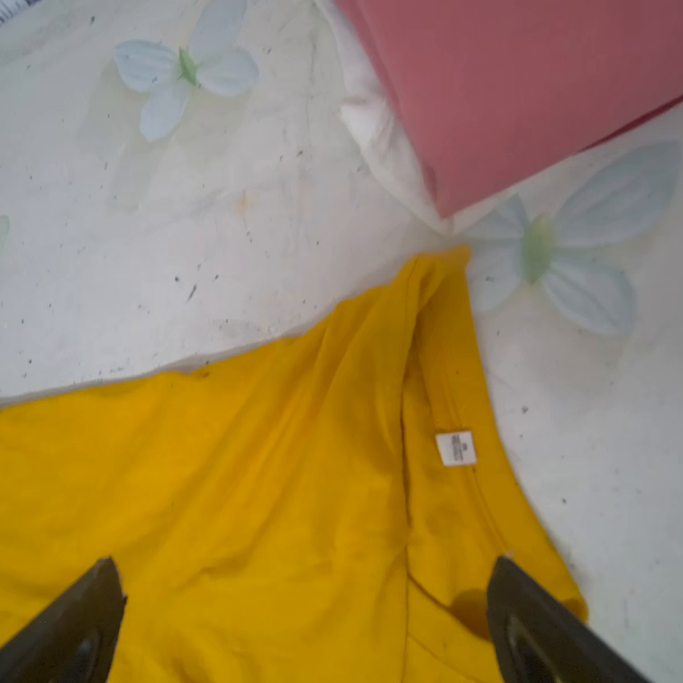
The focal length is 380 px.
How far forward along the gripper's pointing direction does the cloth near (x=274, y=503) sit relative to the gripper's fingertips?
(a) 7 inches (b) 3 inches
b
With respect to the gripper, is the cloth near (x=274, y=503) located on the left or on the right?
(a) right (b) left
b
